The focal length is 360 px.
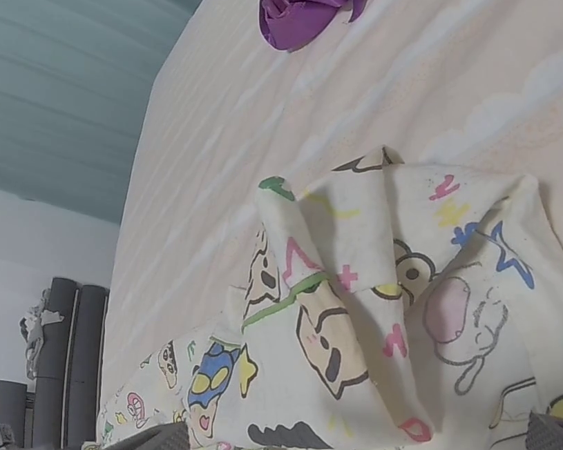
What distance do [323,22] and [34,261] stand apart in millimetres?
2360

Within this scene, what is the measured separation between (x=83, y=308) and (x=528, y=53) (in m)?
2.36

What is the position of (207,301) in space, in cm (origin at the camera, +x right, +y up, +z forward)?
(-6.4, -6.4, 30.2)

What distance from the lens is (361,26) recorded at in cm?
24.1

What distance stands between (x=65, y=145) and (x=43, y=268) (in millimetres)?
745

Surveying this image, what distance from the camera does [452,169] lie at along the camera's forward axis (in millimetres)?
116

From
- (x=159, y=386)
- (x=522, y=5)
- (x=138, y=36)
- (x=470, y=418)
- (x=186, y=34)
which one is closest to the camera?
(x=470, y=418)

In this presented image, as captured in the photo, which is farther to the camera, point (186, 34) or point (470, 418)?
point (186, 34)

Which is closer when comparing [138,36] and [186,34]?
[186,34]

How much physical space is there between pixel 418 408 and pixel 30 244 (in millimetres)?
2529

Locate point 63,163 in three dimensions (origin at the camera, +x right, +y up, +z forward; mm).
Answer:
(-1300, 368, 2012)

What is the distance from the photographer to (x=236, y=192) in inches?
12.68

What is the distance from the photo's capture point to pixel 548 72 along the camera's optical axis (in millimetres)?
112

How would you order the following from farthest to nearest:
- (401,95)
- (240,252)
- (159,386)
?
(159,386) > (240,252) > (401,95)

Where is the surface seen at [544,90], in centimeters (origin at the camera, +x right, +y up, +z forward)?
(9.9, 5.5, 11.2)

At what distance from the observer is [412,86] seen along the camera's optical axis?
0.18 m

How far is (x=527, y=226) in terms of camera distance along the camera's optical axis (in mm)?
90

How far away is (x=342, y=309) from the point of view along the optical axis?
0.351ft

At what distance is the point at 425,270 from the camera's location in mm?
115

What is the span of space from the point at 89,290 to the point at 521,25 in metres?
2.41

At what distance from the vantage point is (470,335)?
109 mm

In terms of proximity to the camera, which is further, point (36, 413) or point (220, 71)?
point (36, 413)

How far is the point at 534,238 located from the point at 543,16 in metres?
0.11
